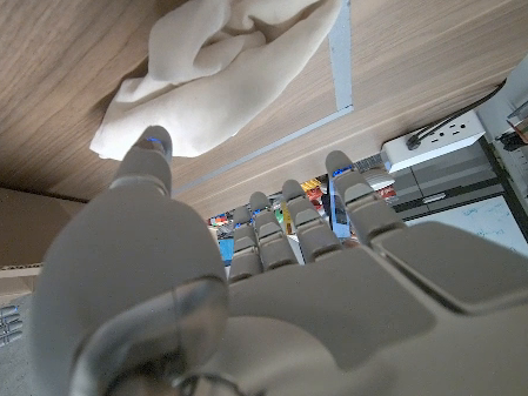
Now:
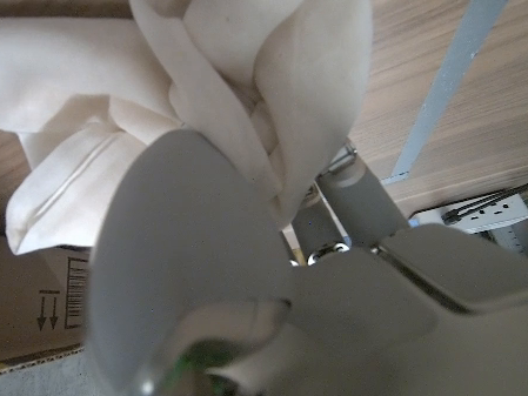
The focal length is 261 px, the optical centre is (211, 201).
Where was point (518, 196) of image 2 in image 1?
[475, 115]
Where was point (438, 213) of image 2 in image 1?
[403, 140]
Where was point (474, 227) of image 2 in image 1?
[434, 149]
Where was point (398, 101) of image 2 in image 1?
hidden
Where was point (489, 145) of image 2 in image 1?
[416, 71]
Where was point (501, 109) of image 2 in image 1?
[405, 40]
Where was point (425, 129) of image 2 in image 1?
[344, 66]
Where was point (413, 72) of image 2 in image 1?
hidden
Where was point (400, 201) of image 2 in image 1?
[362, 132]
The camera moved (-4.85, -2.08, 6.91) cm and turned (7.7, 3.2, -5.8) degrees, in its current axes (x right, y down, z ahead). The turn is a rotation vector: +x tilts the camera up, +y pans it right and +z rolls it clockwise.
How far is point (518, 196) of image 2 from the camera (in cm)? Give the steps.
In image 1: (475, 115)
Lens distortion: small, but non-square pixels can throw off triangulation
Estimated depth ~ 40.2 cm
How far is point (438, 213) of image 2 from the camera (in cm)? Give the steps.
In image 1: (403, 140)
Lens distortion: small
Corrected for the turn = (403, 140) rotated by (-7.7, -3.2, 5.8) degrees = (382, 195)
Disparity in x = 382 - 438 = -56 px
Pixels from centre = 382 - 211 = 171 px
Depth = (focal length * move right - pixels from centre * move ahead) / disparity = (261 * (-4.85) - 171 * 6.91) / (-56) = (-1265.85 - 1181.61) / (-56) = -2447.46 / (-56) = 43.7 cm
